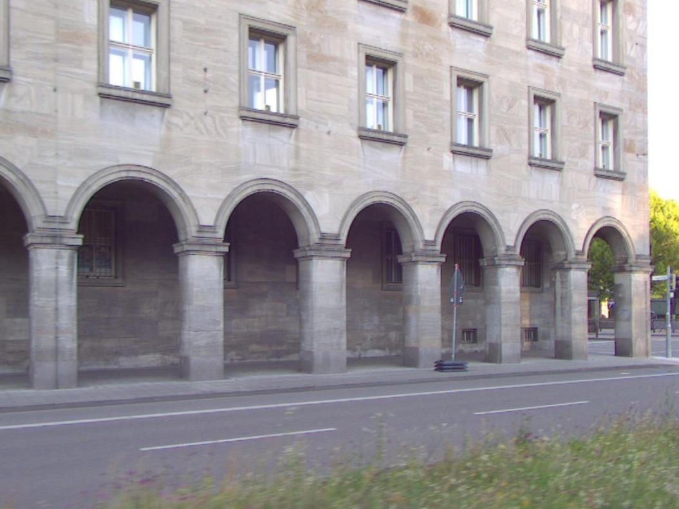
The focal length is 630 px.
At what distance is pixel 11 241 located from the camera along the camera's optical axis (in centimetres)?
1587

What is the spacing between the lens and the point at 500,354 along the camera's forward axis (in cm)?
2157

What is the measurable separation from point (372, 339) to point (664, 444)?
16.5m

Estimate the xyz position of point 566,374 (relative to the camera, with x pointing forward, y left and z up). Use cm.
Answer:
(1743, -589, -307)

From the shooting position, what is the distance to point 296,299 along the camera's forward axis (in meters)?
17.7

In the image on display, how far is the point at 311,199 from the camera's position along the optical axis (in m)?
17.5

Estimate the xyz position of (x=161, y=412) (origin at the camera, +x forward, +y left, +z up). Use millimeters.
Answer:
(10145, 2953, -2534)

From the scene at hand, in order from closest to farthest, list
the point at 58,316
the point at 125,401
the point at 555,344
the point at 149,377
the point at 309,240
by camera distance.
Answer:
1. the point at 125,401
2. the point at 58,316
3. the point at 149,377
4. the point at 309,240
5. the point at 555,344

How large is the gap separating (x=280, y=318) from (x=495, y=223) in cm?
765

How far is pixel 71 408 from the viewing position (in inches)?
418

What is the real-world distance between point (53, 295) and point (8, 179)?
258 centimetres

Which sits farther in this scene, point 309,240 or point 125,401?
point 309,240

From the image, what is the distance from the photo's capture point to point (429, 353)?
19.7m

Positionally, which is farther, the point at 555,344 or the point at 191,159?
the point at 555,344

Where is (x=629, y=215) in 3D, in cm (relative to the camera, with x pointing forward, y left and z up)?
(2633, -1106, 136)

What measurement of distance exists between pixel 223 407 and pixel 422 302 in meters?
9.94

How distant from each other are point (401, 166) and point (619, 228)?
10947 millimetres

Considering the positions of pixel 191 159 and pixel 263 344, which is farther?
pixel 263 344

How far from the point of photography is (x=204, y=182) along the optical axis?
1557 cm

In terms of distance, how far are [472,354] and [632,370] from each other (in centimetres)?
503

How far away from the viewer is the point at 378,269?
2314cm

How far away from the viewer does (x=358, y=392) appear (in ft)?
43.4

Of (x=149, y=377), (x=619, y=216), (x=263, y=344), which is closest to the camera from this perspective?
(x=149, y=377)
